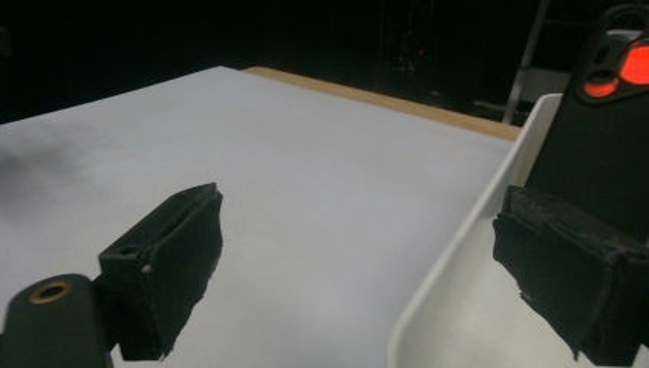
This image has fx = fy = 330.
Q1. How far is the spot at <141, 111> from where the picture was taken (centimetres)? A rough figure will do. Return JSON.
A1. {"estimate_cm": 49}

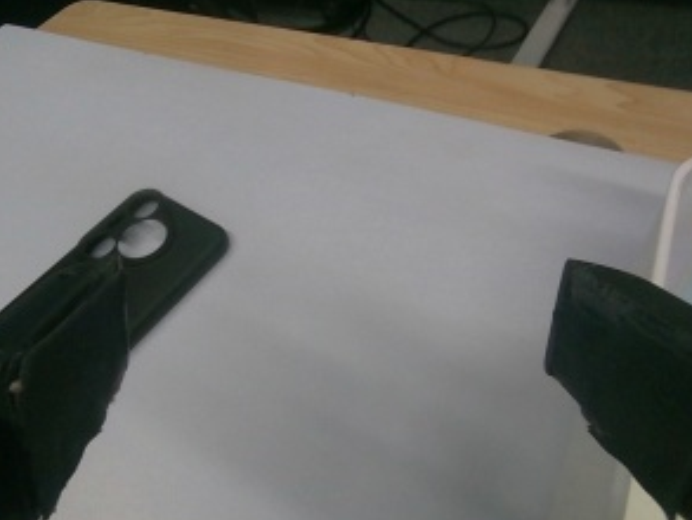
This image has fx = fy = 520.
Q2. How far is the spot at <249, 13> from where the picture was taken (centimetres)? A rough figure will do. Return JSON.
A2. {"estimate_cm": 146}

